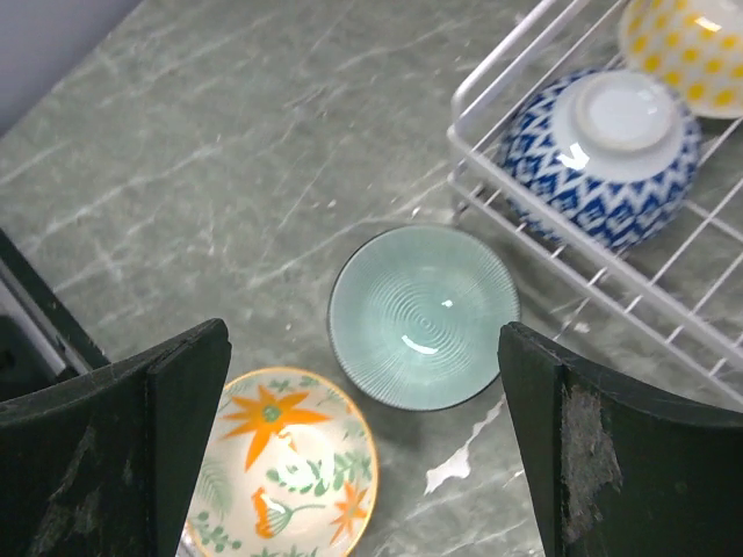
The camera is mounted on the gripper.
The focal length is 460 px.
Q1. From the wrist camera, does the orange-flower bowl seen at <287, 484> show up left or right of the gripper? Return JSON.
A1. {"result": "left"}

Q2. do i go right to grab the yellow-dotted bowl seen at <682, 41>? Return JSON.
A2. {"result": true}

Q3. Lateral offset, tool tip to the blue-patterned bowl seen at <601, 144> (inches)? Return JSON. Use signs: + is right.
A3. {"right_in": 4.7}

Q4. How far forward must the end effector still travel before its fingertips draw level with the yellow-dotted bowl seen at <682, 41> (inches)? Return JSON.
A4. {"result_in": 7.8}

